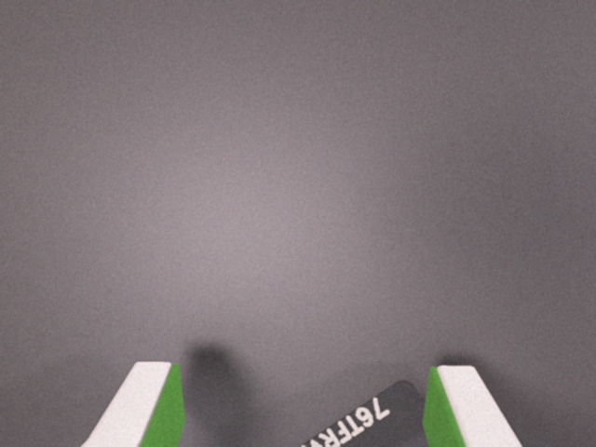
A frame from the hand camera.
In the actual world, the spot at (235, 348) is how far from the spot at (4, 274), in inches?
around 3.1 in
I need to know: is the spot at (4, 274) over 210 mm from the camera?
no
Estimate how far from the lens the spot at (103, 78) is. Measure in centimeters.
around 15.0 cm
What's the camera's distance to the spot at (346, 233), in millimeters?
around 138 mm
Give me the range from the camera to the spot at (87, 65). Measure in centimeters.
around 15.1 cm
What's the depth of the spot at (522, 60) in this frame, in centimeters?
around 13.1 cm
